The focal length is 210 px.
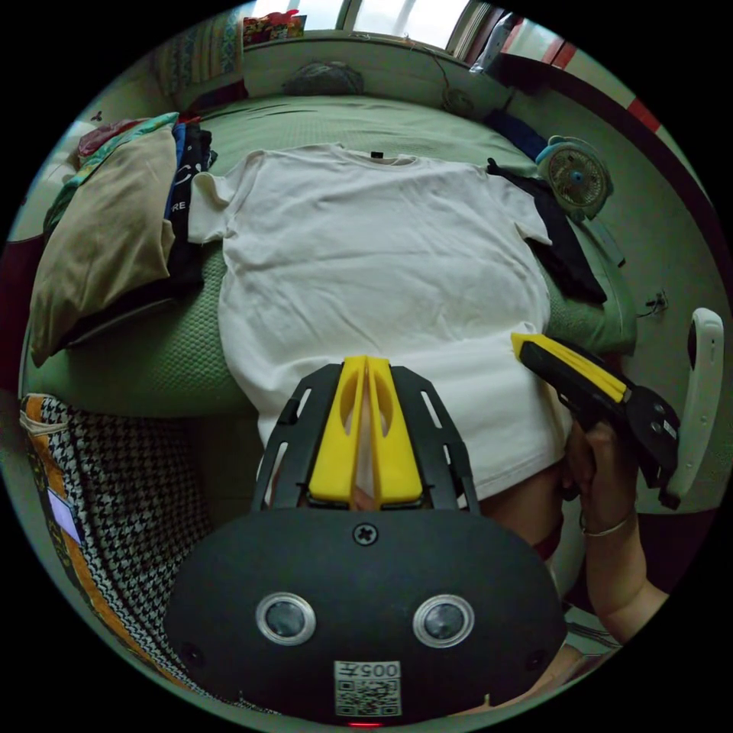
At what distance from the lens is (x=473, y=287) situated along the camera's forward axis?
0.312 metres

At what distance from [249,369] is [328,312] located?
129 millimetres

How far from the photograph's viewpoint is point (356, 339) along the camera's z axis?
27.9cm

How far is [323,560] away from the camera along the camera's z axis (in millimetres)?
41

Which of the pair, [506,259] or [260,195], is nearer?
[260,195]

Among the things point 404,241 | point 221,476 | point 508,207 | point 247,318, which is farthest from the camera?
point 221,476

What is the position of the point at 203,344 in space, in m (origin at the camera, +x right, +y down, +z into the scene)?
(-0.238, -0.039, 0.251)

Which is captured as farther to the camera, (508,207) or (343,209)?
(508,207)

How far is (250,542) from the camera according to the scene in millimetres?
42

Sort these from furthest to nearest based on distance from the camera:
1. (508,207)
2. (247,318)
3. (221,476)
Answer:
(221,476)
(508,207)
(247,318)

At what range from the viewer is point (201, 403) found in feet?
0.896

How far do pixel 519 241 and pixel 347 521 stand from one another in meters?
0.565

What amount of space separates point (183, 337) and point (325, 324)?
21.9cm

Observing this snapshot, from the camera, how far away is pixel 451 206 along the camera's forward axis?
0.352 meters

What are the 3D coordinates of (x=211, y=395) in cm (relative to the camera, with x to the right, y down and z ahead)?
(-23.7, 3.6, 27.0)

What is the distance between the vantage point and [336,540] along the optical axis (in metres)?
0.045

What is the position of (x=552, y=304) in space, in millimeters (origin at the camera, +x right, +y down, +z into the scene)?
(391, -145, 345)

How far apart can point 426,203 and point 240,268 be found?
14.25 inches

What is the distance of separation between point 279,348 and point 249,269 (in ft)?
0.436

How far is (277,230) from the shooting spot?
281 mm

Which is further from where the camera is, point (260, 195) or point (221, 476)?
point (221, 476)

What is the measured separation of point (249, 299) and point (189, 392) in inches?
6.64

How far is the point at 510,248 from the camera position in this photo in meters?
0.347
